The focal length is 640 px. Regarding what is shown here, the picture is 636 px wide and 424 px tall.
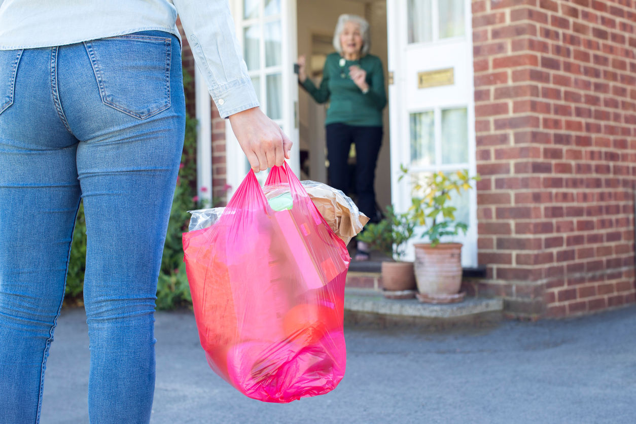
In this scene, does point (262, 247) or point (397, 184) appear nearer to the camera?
point (262, 247)

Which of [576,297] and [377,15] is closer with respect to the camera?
[576,297]

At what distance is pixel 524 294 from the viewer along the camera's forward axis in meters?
3.98

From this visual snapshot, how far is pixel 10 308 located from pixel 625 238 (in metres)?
4.54

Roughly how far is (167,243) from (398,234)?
2012mm

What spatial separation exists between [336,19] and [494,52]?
442 centimetres

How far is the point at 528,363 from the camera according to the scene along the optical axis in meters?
3.09

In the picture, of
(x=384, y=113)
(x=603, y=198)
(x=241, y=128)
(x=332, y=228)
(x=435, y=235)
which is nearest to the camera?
(x=241, y=128)

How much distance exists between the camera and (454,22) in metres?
4.31

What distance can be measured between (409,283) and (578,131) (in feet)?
5.13

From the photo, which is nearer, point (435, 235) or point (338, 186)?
point (435, 235)

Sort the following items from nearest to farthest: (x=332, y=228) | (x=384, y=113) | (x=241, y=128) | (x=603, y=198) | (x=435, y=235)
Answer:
(x=241, y=128), (x=332, y=228), (x=435, y=235), (x=603, y=198), (x=384, y=113)

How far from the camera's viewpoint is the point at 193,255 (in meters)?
1.45

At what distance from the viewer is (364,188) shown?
5.01 meters

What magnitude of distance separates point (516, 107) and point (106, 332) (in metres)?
3.31

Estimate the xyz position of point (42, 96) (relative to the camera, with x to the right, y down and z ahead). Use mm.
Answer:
(-512, -214, 1196)

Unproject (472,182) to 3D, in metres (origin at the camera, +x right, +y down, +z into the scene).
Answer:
(1.00, -0.19, 4.17)

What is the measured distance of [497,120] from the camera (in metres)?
4.05

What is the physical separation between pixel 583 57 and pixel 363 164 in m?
1.72

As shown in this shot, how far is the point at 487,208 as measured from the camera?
409 cm

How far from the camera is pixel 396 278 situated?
13.5ft

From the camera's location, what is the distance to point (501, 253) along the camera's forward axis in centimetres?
404

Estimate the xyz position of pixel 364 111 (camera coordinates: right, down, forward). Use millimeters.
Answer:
(361, -778, 5000)
